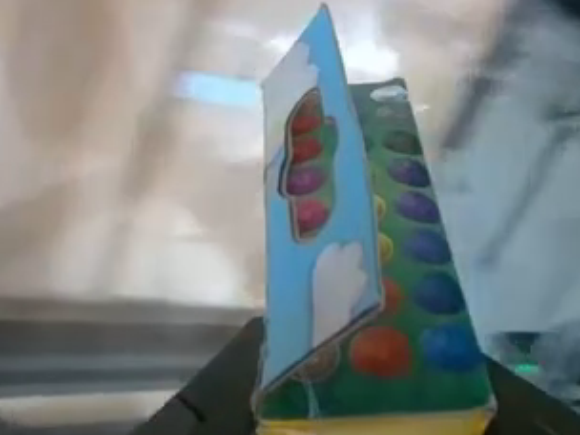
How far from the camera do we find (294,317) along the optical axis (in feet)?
0.26

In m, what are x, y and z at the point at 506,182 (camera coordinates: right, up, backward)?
(0.122, 0.020, -0.349)

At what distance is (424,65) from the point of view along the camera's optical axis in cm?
27.1

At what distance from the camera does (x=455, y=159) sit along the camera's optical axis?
1.035ft

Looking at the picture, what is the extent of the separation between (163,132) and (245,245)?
6.9 centimetres

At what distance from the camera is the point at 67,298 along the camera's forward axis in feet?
0.78

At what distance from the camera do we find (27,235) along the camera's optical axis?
0.22 m

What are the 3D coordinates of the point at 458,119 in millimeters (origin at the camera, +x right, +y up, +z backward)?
(82, 48, -301)

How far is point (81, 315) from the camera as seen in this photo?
24.5 centimetres

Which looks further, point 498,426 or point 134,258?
point 134,258

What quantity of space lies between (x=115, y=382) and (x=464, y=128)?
7.99 inches

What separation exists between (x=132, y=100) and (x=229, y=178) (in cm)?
5.3

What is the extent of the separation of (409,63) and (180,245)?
12.4 cm

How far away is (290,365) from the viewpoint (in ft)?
0.24

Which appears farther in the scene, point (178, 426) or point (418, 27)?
point (418, 27)

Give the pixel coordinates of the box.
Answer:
(342, 214)

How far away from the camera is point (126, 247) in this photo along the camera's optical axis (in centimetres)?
24.0
